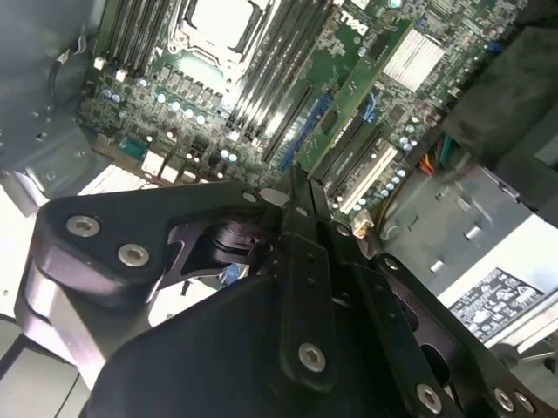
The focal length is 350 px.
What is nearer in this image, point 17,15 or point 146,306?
point 146,306

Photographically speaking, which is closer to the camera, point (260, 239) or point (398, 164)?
point (260, 239)

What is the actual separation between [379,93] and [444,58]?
6.2cm

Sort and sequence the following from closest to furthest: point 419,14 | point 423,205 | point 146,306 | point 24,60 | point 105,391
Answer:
point 105,391, point 146,306, point 24,60, point 419,14, point 423,205

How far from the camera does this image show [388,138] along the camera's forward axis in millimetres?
347

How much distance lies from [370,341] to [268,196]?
0.07 metres

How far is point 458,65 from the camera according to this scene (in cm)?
30.9

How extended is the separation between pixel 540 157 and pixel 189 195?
8.89 inches

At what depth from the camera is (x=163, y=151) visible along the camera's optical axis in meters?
0.34

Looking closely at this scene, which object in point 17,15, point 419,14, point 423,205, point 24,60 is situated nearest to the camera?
point 17,15

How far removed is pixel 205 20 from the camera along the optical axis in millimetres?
290

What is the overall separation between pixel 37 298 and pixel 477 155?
10.96 inches

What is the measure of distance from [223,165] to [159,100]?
0.09 meters

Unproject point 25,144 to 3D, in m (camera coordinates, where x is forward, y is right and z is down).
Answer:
(0.249, -0.184, -0.045)

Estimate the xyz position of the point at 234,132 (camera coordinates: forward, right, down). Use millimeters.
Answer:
(333, -42, -71)

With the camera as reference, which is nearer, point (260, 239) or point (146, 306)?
point (146, 306)

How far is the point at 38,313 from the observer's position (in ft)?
0.25

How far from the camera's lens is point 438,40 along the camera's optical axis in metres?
0.30

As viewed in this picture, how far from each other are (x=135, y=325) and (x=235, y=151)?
29.9 cm

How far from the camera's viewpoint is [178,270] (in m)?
0.10

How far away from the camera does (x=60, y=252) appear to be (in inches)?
2.66

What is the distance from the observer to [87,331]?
2.60 inches

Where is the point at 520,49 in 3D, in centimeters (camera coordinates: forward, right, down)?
(26.3, 18.7, -12.1)
